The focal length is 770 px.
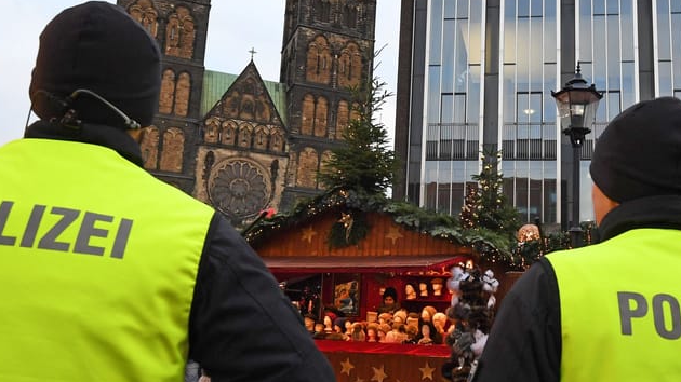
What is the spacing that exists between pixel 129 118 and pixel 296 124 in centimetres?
5469

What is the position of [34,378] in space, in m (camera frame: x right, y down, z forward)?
(-0.53, 0.33, 1.44)

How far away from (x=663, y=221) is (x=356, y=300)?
35.8 feet

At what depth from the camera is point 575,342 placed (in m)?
1.67

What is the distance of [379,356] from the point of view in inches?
467

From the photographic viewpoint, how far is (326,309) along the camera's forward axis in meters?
13.0

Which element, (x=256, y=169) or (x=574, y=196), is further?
(x=256, y=169)

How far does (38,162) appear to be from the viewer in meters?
1.69

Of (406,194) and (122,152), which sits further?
(406,194)

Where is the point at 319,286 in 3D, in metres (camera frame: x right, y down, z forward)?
(-0.32, 1.61, 13.32)

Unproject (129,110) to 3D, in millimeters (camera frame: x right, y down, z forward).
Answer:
(-487, -191, 1877)

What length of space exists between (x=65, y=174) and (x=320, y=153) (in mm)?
54069

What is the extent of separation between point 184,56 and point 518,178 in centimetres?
2882

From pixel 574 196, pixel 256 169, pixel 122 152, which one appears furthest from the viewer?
pixel 256 169

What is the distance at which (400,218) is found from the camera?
37.3 ft

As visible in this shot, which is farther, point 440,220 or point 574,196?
point 440,220

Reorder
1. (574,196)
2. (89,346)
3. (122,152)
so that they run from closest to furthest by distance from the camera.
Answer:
(89,346) → (122,152) → (574,196)

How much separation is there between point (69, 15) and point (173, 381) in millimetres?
864

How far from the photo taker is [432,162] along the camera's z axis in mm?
35091

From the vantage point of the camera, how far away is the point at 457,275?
7.85 m

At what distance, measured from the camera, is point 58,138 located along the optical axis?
5.93 feet

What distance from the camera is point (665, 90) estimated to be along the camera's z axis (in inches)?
1285

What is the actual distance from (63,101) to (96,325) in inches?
23.4
